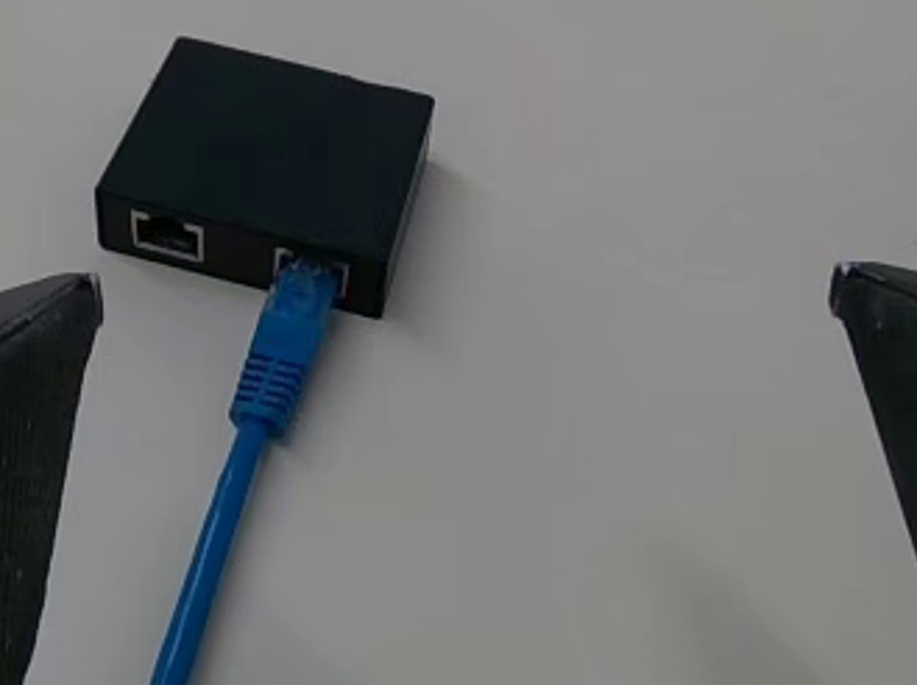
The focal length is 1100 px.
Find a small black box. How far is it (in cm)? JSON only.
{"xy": [252, 162], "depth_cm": 20.4}
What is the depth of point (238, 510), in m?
0.171
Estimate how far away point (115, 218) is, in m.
0.202
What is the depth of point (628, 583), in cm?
16.8
